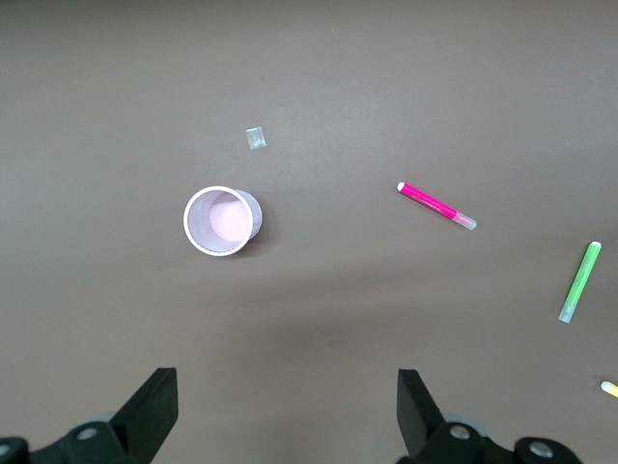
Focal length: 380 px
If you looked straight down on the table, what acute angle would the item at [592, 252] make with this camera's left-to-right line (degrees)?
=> 75
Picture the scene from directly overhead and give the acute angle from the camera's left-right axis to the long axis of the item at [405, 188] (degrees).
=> 28
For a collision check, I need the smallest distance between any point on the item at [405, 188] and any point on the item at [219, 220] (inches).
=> 8.0
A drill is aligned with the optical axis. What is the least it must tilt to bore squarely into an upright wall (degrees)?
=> 84
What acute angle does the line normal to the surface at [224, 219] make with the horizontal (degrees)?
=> 88
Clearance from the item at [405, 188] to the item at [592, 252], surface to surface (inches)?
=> 6.8
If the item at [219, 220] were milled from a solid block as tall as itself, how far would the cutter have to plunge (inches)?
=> 3.4
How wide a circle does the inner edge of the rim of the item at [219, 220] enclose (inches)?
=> 3.3
